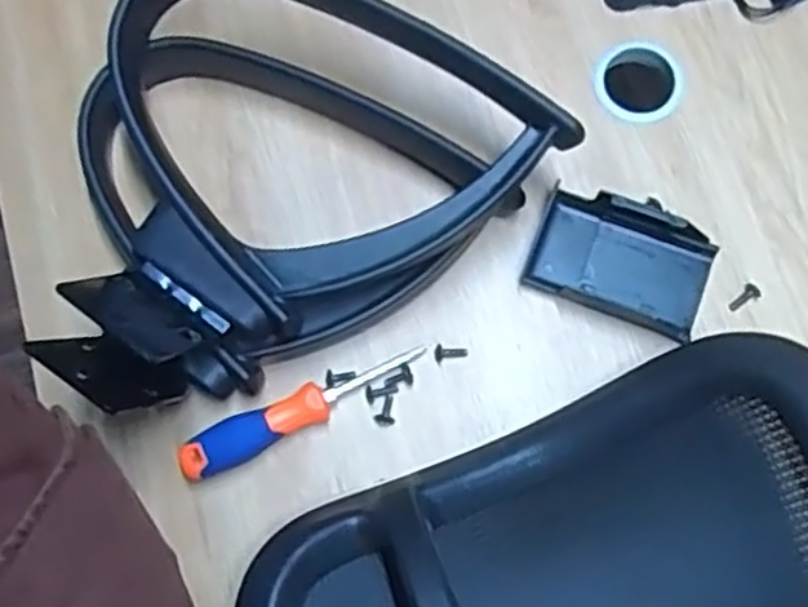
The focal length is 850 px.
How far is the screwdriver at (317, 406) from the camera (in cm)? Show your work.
Edge pixels: (180, 468), (425, 346)
Real span parallel to the image plane ≈ 19.0 cm
Apparent span = √((425 - 180)² + (468 - 346)²) = 274 px
Distance from the camera = focal length · real span / apparent span = 850 · 19.0 / 274 = 58.9 cm
